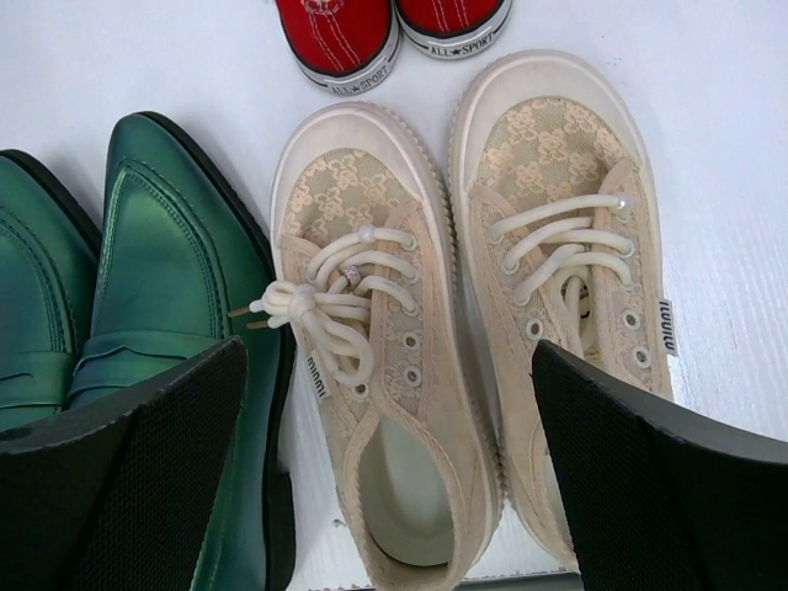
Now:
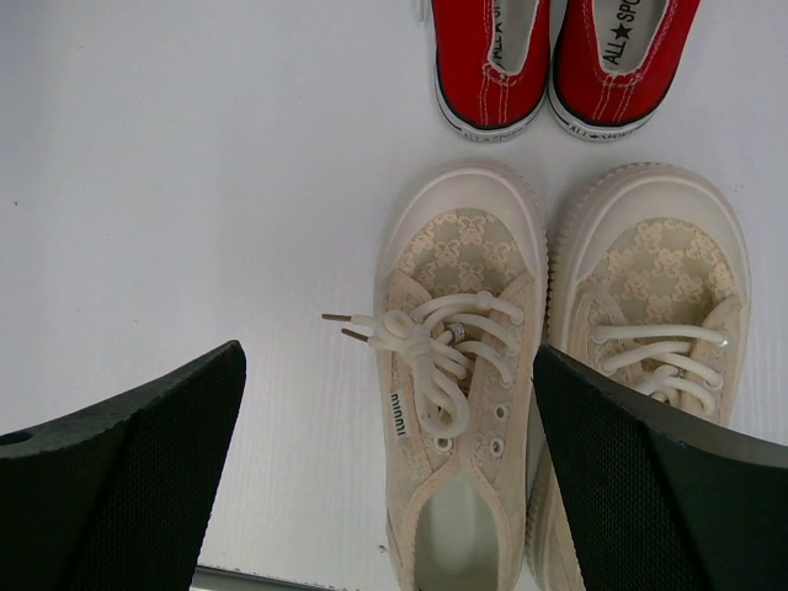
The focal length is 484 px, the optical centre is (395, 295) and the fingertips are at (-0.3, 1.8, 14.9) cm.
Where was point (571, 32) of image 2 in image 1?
out of view
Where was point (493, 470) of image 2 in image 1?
[413, 401]
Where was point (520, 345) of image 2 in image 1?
[419, 270]
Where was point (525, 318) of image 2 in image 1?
[418, 242]
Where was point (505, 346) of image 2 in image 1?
[401, 274]
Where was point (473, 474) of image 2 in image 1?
[391, 410]
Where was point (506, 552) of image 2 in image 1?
[454, 485]
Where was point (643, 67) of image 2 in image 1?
out of view
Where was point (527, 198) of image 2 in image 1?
[393, 126]
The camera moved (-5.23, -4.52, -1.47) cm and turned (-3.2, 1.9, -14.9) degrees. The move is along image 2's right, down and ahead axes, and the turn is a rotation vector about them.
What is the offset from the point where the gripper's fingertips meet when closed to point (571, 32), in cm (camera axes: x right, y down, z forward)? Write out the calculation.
Same point in image 1: out of view, so can't triangulate
Estimated depth ~ 23.5 cm
Right of the camera = (x - centre x) * depth / focal length = (571 - 395) * 23.5 / 484 = 8.5 cm
Down from the camera = (y - centre y) * depth / focal length = (32 - 295) * 23.5 / 484 = -12.8 cm
Offset = (right, down, depth) - fingertips = (8.5, -12.8, 23.5) - (-0.3, 1.8, 14.9) = (8.8, -14.6, 8.6) cm
Is that point where the fingertips would close? no
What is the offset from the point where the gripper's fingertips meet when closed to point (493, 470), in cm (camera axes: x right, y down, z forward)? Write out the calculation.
Same point in image 1: (413, 401)
Lens distortion: small
Without the rotation = (413, 401) rotated by (3.2, -1.9, 14.9) degrees = (373, 372)
Disparity in x = 373 - 493 = -120 px
Pixels from centre = 373 - 395 = -22 px
Depth = (focal length * move right - pixels from centre * move ahead) / disparity = (484 * (-5.23) - (-22) * (-1.47)) / (-120) = (-2531.32 - 32.34) / (-120) = -2563.66 / (-120) = 21.4 cm
Right of the camera = (x - centre x) * depth / focal length = (493 - 395) * 21.4 / 484 = 4.3 cm
Down from the camera = (y - centre y) * depth / focal length = (470 - 295) * 21.4 / 484 = 7.7 cm
Offset = (right, down, depth) - fingertips = (4.3, 7.7, 21.4) - (-0.3, 1.8, 14.9) = (4.6, 5.9, 6.5) cm
Is that point where the fingertips would close? no
